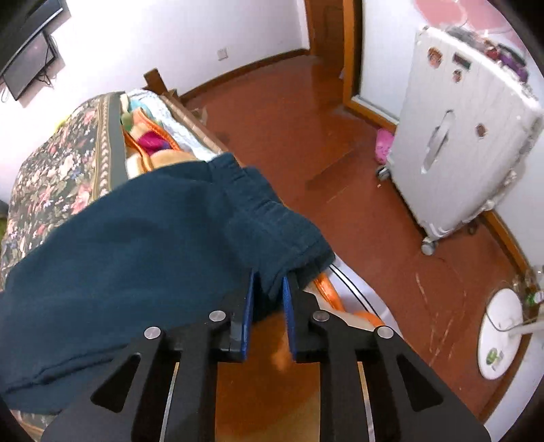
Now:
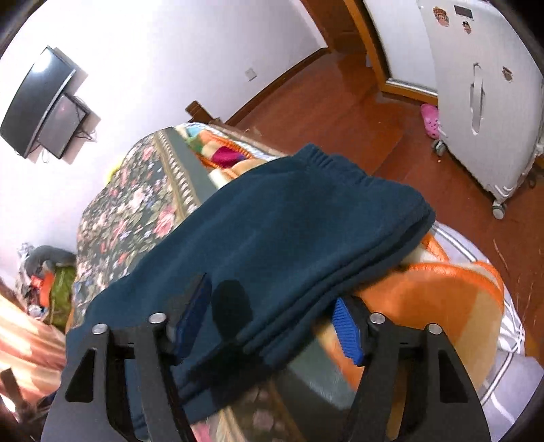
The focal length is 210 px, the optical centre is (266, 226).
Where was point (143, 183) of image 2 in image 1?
[75, 149]
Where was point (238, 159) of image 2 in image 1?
[163, 147]
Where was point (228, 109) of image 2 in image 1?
[189, 82]
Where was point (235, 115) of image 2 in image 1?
[193, 90]
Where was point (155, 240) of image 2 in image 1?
[70, 216]
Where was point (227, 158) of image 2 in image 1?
[153, 143]
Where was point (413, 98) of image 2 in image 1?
[373, 120]
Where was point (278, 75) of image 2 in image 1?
[250, 62]
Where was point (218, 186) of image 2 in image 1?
[129, 176]
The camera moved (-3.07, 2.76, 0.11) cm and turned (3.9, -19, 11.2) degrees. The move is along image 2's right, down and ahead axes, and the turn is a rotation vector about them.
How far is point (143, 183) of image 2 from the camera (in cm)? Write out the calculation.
Match in image 1: (75, 149)
Lens distortion: too large to triangulate
Depth ≈ 37.5 cm
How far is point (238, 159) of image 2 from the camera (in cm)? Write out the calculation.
Match in image 1: (163, 147)
Lens distortion: too large to triangulate
Depth ≈ 29.4 cm
